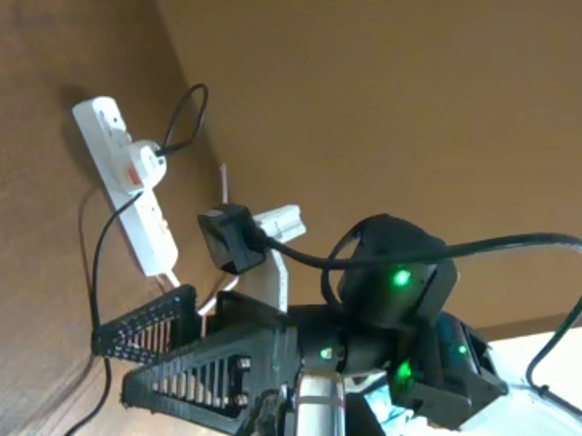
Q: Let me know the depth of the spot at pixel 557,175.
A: 35.6 in.
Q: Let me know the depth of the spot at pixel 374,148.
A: 36.8 in.
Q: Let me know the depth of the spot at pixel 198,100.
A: 37.7 in.
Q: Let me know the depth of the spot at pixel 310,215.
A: 39.2 in.
